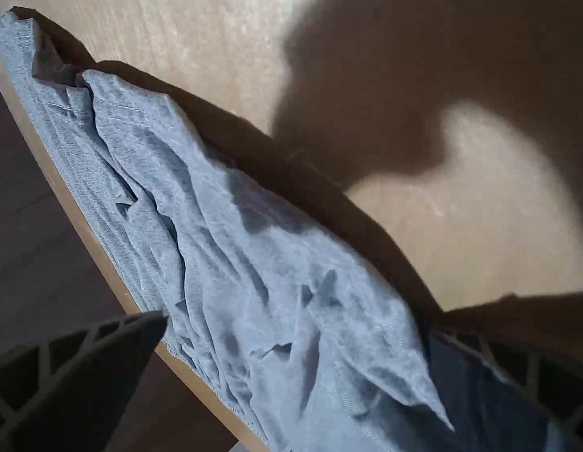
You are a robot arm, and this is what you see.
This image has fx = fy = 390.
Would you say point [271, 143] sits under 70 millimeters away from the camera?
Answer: Nope
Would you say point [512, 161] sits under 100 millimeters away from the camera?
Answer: Yep
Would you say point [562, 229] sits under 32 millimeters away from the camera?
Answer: Nope
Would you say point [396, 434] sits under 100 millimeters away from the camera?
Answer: Nope
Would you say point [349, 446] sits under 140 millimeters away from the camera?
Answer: Nope
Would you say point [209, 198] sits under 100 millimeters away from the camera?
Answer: Nope
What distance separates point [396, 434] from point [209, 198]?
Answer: Approx. 113 millimeters
